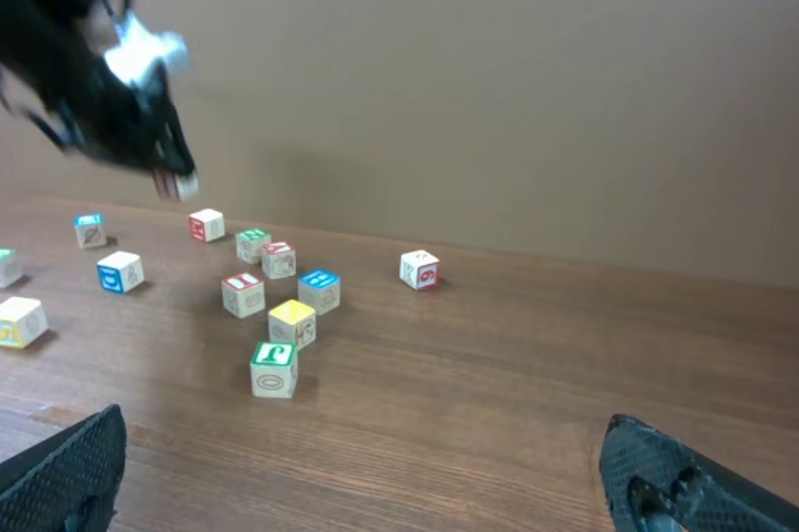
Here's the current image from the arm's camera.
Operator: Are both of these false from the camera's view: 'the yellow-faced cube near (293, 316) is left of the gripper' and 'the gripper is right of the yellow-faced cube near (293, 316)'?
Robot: no
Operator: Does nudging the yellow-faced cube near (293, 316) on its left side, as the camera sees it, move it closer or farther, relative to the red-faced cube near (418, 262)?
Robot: closer
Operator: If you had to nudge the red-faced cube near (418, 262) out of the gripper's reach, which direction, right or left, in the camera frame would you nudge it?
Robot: right
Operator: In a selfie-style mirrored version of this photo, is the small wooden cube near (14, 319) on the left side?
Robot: no
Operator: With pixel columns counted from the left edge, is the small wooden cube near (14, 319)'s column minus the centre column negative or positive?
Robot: negative
